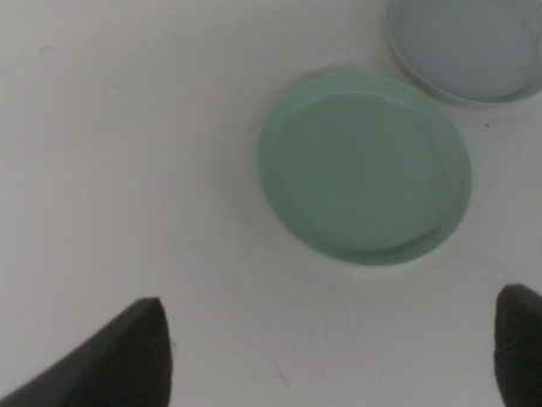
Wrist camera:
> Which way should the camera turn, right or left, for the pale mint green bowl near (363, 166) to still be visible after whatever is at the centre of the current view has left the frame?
right
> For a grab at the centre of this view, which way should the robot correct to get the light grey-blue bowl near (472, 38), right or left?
right
